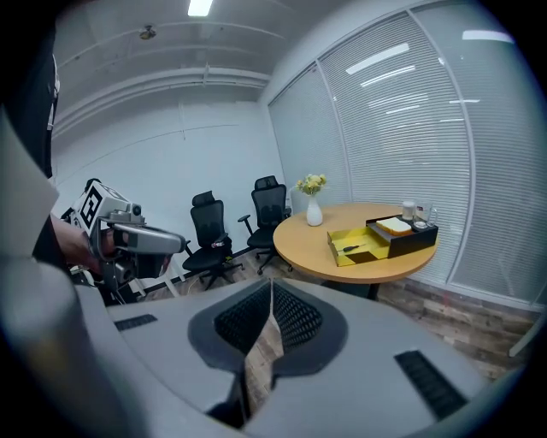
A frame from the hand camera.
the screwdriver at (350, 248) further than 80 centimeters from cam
no

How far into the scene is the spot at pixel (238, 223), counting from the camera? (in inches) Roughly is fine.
80 inches, roughly.

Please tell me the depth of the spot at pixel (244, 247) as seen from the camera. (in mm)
Looks like 2119 millimeters.

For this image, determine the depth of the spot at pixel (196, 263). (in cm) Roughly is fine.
Close to 124 centimeters.

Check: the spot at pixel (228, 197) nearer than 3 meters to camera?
yes

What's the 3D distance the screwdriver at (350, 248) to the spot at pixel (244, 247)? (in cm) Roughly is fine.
Somewhere around 188 centimeters.

